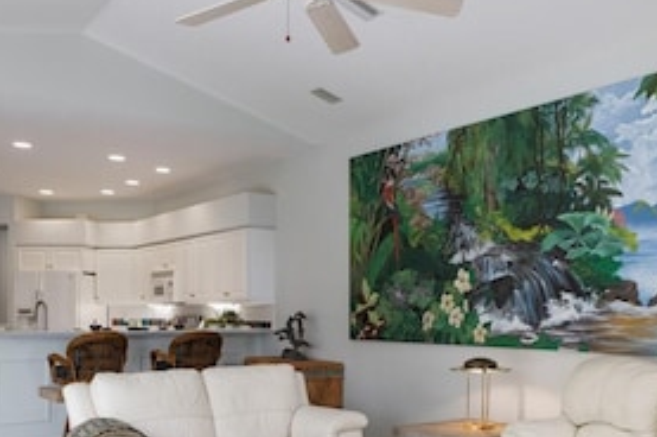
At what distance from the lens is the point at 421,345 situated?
603 cm

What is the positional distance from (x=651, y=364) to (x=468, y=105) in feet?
8.33

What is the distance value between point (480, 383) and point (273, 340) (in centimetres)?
309

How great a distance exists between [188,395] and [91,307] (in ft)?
21.2

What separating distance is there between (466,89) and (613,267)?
6.29ft

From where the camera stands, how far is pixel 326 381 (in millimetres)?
6651

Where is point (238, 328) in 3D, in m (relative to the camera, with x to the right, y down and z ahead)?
(-0.90, 1.15, 7.77)

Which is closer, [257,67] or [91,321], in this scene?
[257,67]

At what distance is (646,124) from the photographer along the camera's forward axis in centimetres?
444

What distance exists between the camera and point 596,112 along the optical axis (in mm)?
4753

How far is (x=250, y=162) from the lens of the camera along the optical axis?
850 centimetres

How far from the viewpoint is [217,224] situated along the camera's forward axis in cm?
864

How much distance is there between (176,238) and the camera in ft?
31.4

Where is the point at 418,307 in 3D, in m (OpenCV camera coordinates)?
(0.74, 0.73, 6.04)

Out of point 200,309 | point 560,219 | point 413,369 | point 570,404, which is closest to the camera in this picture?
point 570,404

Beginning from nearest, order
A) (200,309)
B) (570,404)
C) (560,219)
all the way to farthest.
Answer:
1. (570,404)
2. (560,219)
3. (200,309)

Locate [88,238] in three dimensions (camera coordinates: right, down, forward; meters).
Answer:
(-3.22, 0.33, 10.72)

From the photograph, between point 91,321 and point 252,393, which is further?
point 91,321

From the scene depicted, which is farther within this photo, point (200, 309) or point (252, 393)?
point (200, 309)

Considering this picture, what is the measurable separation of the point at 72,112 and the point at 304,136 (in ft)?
6.63

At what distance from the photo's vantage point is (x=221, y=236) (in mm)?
8552

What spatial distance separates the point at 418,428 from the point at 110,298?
6841 mm

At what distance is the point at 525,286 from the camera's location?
5.12 m
